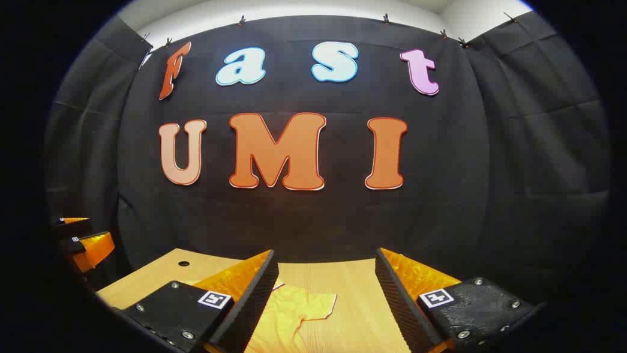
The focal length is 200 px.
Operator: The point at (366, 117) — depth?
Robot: 25.9 in
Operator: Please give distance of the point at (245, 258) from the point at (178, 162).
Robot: 21.2 in
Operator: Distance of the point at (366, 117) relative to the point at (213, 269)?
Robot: 34.9 in
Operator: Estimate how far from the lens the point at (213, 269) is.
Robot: 23.7 in
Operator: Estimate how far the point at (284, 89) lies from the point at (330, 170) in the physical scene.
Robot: 15.3 in
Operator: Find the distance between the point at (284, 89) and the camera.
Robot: 25.8 in
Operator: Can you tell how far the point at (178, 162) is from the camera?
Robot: 26.4 in
